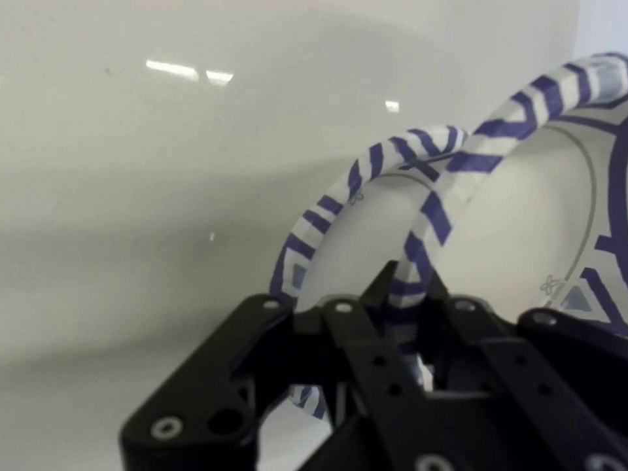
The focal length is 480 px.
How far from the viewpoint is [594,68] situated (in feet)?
0.417

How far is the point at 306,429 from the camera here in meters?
0.114

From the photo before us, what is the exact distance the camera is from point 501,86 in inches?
9.82

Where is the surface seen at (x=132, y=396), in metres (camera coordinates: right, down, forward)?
(-0.076, 0.067, 0.200)

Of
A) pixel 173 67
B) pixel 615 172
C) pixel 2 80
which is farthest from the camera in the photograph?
pixel 615 172

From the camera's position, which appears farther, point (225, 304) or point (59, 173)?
point (225, 304)

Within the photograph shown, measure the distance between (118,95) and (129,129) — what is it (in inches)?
0.46

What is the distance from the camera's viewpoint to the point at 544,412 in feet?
0.266

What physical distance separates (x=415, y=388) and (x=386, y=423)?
0.53 inches

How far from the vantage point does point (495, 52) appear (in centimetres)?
23.9

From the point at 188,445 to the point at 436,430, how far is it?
4.1 cm

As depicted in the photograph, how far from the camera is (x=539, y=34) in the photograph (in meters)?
0.250

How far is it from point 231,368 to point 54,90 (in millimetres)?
110

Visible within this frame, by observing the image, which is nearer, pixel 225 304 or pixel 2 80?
pixel 2 80

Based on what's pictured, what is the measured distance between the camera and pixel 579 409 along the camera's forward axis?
8.2cm

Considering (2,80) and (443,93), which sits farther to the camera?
(443,93)

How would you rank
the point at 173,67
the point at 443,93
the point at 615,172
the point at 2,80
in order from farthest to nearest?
the point at 443,93, the point at 615,172, the point at 173,67, the point at 2,80

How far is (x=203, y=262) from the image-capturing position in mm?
197

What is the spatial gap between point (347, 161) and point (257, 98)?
52mm

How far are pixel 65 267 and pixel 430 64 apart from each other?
0.175 metres

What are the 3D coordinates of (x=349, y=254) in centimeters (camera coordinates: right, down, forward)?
(1.7, 0.9, 23.3)

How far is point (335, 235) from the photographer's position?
0.225m

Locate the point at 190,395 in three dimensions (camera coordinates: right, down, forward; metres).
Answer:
(-0.024, 0.031, 0.092)
